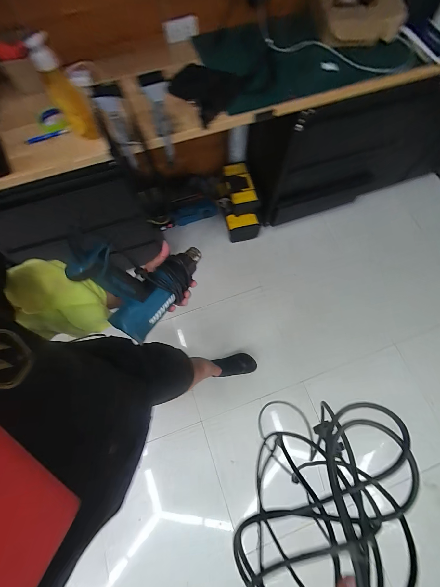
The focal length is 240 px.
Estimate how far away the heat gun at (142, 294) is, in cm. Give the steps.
Edges: (65, 268), (196, 268)
True size ~ 22.5 cm
Apparent size = 196 - 65 = 131 px
Depth = focal length * true size / apparent size = 240 * 22.5 / 131 = 41.2 cm
